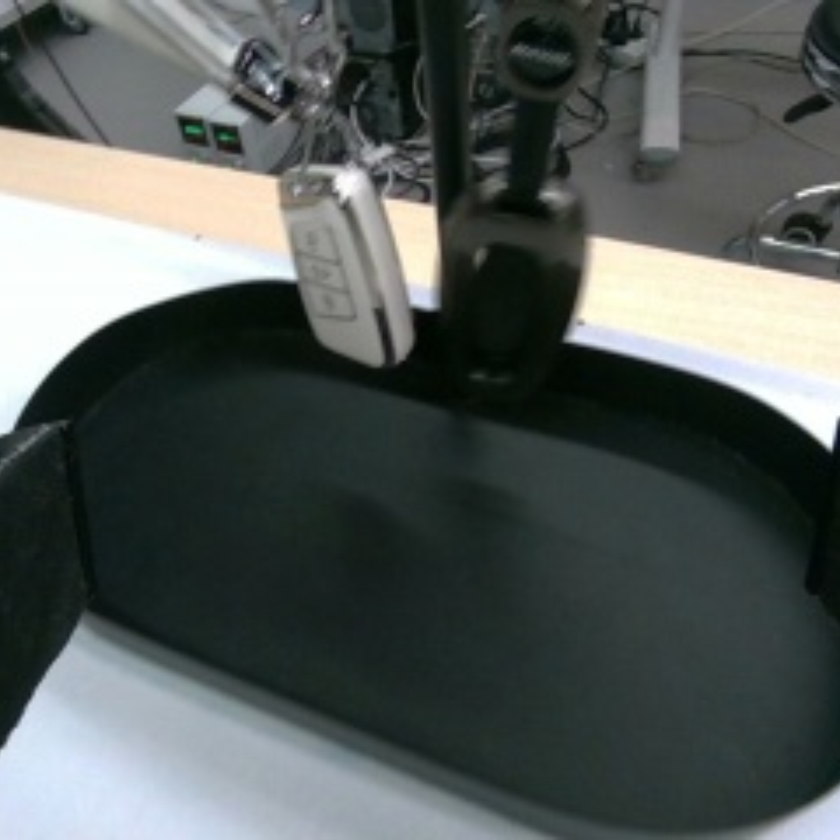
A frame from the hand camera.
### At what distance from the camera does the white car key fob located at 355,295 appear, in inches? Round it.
9

